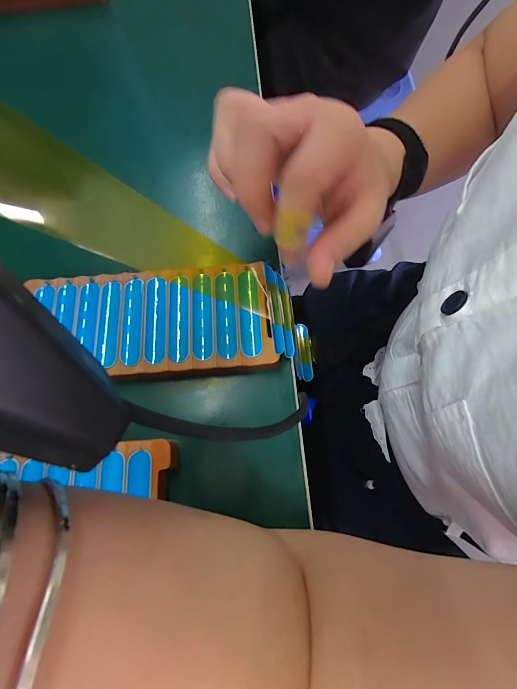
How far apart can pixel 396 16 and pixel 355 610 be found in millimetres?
711

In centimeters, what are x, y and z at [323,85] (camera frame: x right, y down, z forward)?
(11.2, -45.0, 55.6)

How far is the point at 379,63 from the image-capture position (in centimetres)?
53.0

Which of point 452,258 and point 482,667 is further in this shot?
point 452,258

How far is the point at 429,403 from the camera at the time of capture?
0.18 metres

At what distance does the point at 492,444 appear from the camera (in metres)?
0.14

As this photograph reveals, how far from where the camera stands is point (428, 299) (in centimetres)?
19.4

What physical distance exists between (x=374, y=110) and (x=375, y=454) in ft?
2.25

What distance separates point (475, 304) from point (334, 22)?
595mm

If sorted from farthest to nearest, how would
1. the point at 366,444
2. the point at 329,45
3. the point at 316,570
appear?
the point at 329,45, the point at 366,444, the point at 316,570

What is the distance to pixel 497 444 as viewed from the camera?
0.13m

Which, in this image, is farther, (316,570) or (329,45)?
(329,45)

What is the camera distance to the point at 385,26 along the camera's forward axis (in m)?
0.49

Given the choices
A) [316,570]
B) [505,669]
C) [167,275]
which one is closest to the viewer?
[505,669]

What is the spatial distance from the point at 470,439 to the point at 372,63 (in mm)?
638

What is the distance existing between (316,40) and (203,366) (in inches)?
24.37

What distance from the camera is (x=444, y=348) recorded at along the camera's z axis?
0.17 meters

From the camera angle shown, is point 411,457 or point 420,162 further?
point 411,457

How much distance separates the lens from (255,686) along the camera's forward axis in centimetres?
8.1

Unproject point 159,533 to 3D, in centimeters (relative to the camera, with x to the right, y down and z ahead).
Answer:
(-2.9, 5.5, 8.7)

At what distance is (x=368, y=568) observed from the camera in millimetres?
117

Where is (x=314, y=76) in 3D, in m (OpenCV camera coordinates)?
(0.096, -0.463, 0.552)
